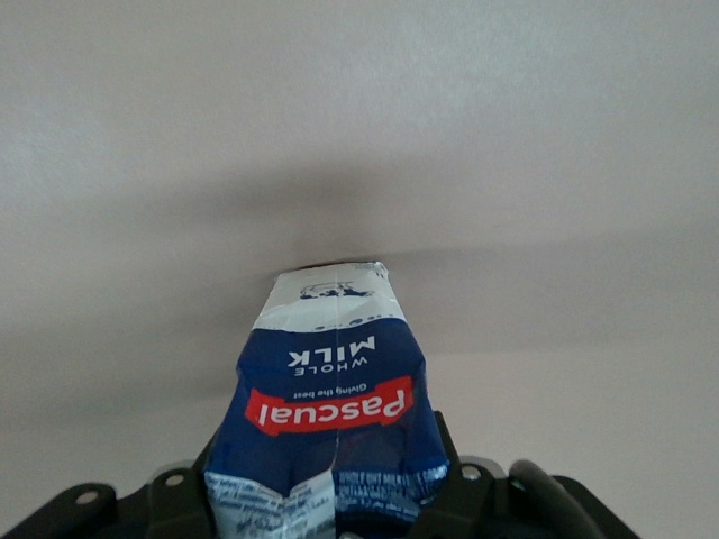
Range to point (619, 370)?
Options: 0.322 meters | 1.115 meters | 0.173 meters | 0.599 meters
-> 0.322 meters
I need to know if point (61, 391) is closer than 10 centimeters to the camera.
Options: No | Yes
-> No
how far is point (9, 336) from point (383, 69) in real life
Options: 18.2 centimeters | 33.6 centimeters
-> 33.6 centimeters
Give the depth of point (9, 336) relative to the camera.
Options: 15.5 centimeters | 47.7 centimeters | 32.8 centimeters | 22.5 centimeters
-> 32.8 centimeters
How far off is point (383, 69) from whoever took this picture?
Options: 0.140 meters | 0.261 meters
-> 0.261 meters
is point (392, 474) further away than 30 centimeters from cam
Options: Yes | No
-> No
